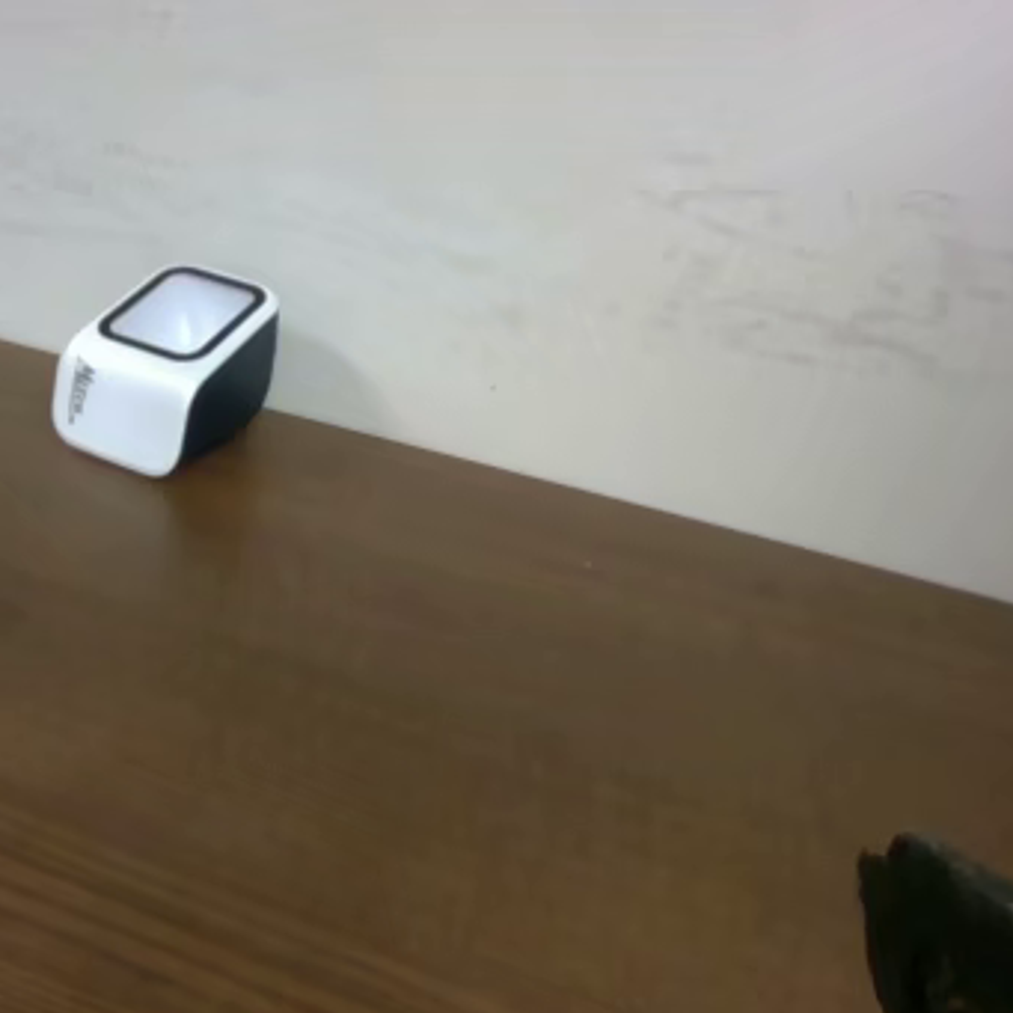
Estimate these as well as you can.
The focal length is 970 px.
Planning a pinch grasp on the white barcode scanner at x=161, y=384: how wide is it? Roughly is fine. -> It measures about 10 centimeters.
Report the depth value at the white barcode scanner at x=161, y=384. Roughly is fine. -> Estimated at 53 centimeters.
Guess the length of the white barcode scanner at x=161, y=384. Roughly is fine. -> Maybe 15 centimeters.
